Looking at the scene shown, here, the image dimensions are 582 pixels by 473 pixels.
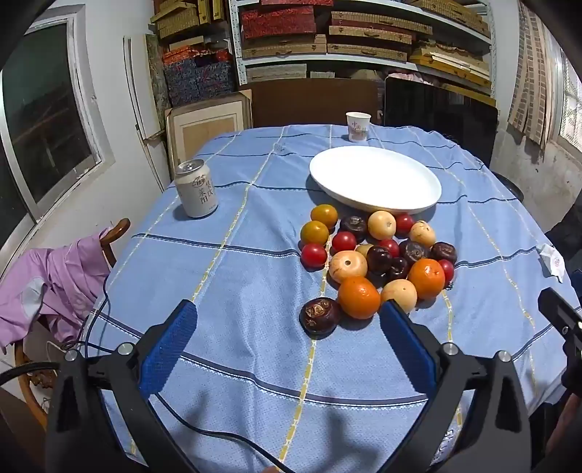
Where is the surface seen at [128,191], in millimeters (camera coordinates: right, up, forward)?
(-1004, 307, 1124)

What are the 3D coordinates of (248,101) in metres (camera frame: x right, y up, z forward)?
(-0.247, 0.881, 1.217)

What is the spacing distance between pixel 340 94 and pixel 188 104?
103.5 centimetres

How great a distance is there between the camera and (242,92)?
119.4 cm

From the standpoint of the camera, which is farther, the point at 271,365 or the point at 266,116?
the point at 266,116

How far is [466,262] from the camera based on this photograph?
0.25 meters

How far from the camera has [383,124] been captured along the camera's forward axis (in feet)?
4.02

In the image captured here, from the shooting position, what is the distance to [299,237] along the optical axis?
12.46 inches

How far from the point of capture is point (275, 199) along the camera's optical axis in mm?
392

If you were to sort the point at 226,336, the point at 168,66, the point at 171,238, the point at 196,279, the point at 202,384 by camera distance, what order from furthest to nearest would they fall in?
the point at 168,66, the point at 171,238, the point at 196,279, the point at 226,336, the point at 202,384

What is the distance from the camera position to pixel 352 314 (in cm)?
20.2

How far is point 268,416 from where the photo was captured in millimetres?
150

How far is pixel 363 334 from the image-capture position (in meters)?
0.20

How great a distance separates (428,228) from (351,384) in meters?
0.23

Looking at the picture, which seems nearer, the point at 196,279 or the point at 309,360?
the point at 309,360

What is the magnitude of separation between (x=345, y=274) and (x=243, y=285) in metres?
0.12

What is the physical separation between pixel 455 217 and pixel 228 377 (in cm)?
42.2
